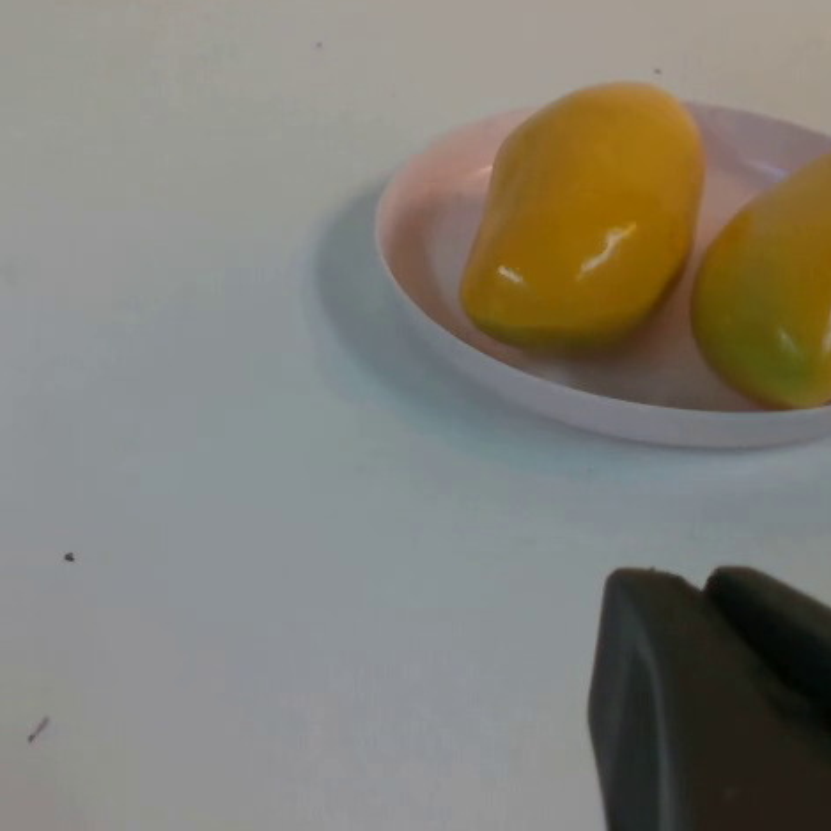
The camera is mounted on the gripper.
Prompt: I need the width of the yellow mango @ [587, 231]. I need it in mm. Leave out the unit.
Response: 63

